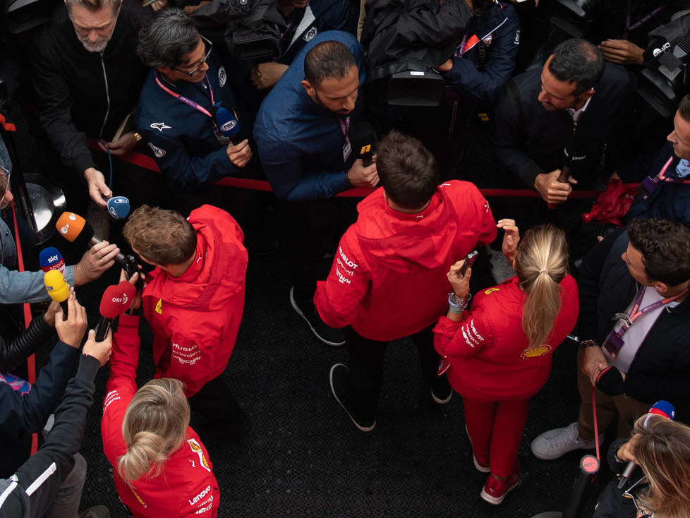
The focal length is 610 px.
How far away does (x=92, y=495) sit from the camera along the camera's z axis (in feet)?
11.0

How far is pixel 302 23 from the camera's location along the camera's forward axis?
362 cm

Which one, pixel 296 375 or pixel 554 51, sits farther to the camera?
pixel 296 375

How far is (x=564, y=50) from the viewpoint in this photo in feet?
10.0

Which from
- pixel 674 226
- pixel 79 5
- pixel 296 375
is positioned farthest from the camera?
pixel 296 375

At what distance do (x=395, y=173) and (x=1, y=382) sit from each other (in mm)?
1783

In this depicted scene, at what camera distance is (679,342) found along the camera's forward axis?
2.61 meters

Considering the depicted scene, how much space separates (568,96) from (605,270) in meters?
0.91

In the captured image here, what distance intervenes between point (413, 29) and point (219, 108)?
1.07 meters

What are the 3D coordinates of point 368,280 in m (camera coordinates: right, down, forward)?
(0.10, 0.09, 2.65)

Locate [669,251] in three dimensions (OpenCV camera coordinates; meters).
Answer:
(1.28, -0.03, 2.42)

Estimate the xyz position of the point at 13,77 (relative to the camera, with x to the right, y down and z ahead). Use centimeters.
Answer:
(-184, -100, 339)

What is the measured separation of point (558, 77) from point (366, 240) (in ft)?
4.59

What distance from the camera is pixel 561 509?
11.0ft

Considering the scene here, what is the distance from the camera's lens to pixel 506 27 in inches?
140

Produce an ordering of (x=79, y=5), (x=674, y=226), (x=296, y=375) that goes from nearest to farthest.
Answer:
(x=674, y=226)
(x=79, y=5)
(x=296, y=375)

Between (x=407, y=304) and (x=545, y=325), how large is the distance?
670mm

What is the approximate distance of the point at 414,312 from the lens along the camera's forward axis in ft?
9.53

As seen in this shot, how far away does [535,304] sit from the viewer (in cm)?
233

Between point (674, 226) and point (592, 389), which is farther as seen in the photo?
point (592, 389)

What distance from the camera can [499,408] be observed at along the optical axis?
3080 mm

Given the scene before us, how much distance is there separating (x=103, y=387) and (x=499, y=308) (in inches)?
99.1
